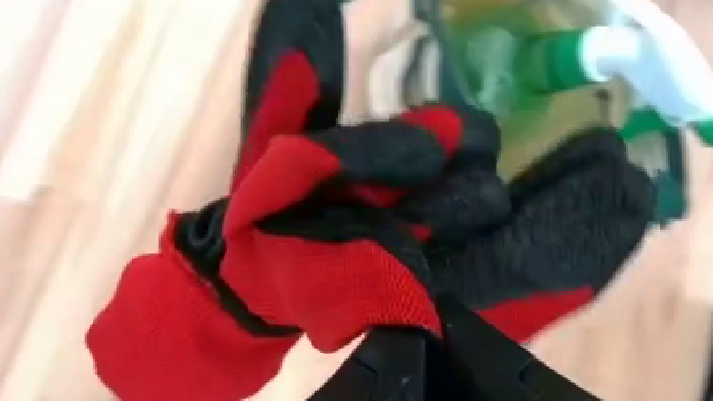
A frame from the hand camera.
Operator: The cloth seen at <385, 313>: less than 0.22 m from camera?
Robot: Yes
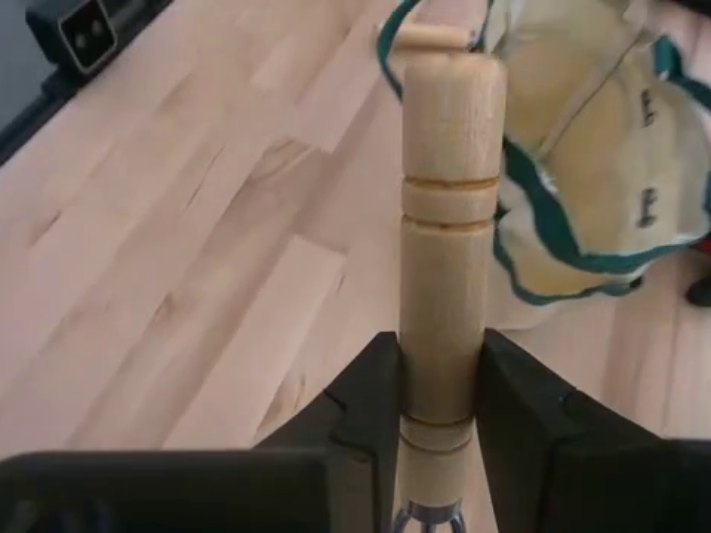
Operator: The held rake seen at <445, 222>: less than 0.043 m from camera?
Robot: No
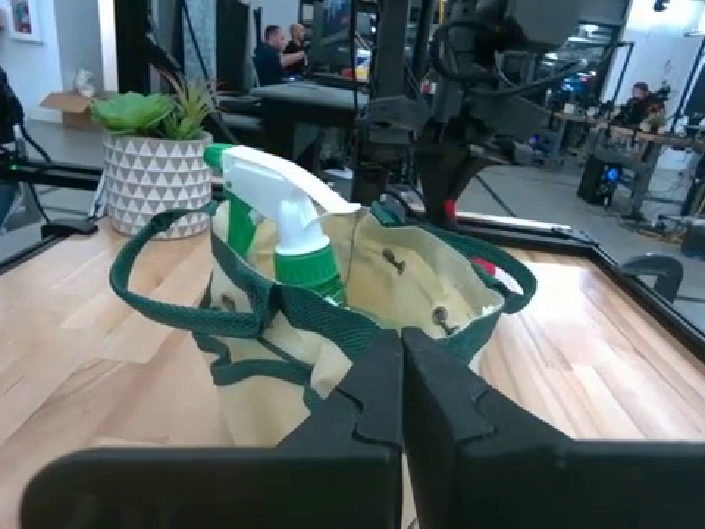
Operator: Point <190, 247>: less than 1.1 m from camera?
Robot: Yes
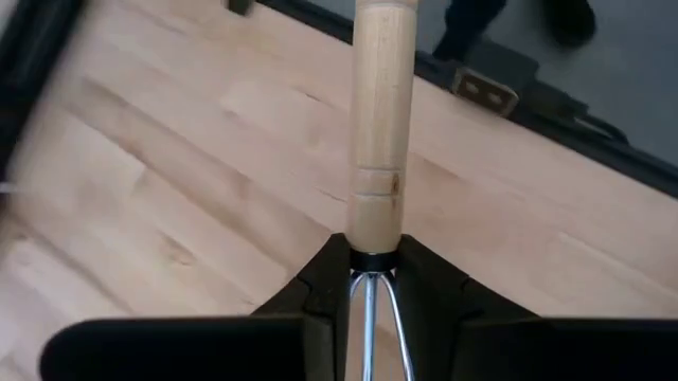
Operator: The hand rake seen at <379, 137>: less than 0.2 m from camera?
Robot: Yes
